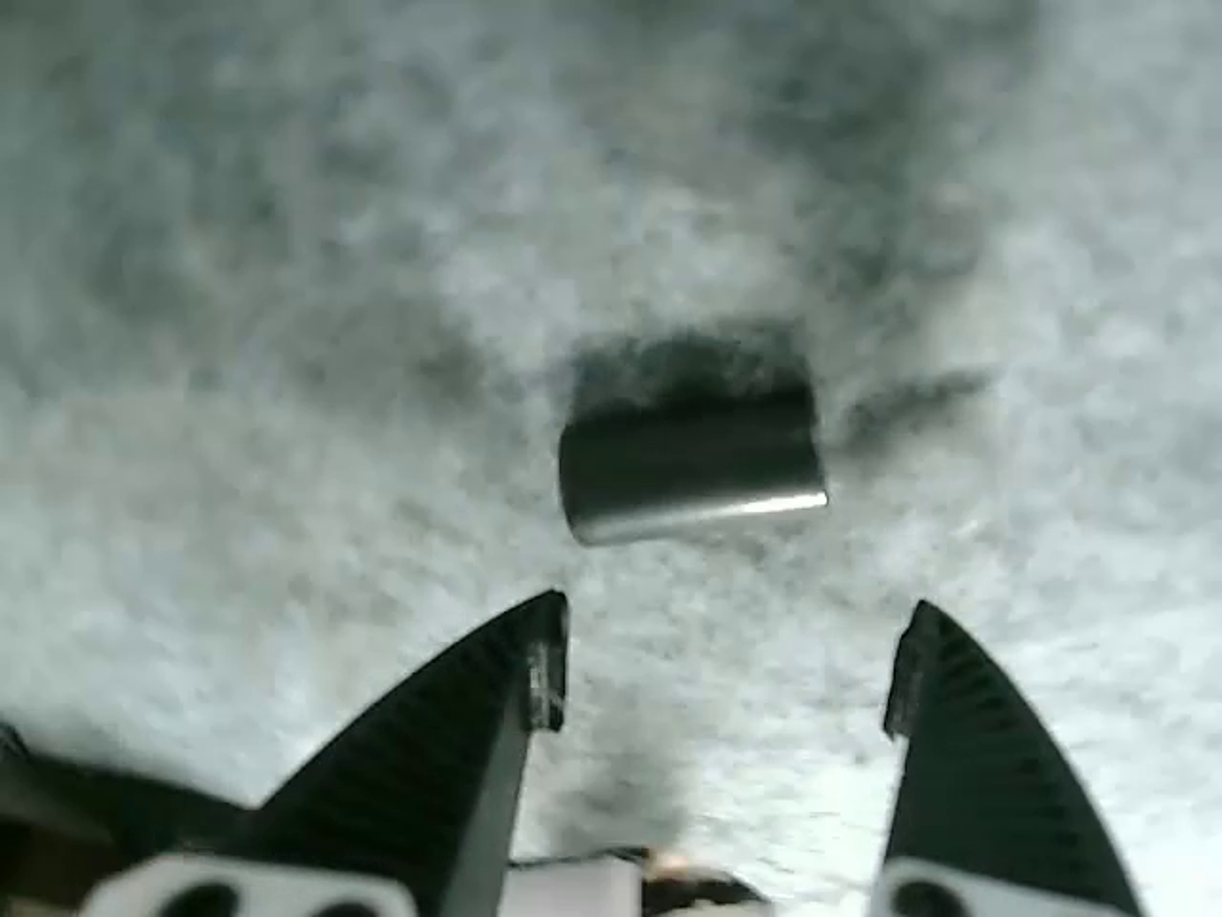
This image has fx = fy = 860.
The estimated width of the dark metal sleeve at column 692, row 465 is 0.02 metres.
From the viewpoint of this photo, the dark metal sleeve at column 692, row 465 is 0.12 metres away.
